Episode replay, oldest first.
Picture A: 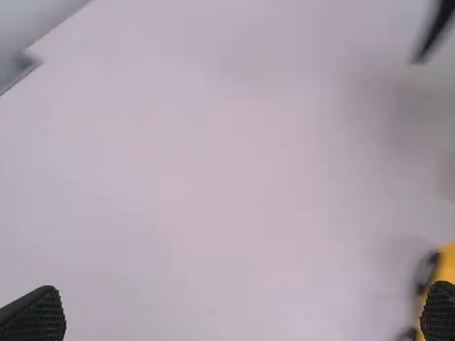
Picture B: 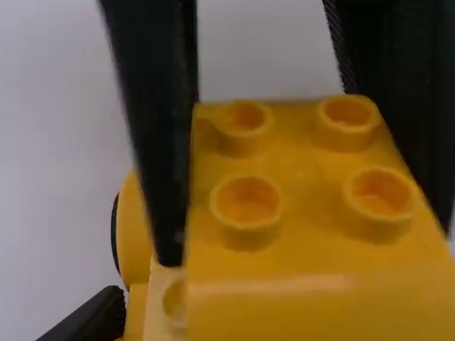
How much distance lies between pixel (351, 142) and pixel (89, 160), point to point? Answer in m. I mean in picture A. 0.202m
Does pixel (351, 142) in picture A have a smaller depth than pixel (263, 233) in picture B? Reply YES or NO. NO
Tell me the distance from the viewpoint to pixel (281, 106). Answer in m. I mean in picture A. 0.310m
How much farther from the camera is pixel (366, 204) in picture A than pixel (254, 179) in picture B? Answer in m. 0.204m
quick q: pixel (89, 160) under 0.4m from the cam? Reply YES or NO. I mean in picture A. YES
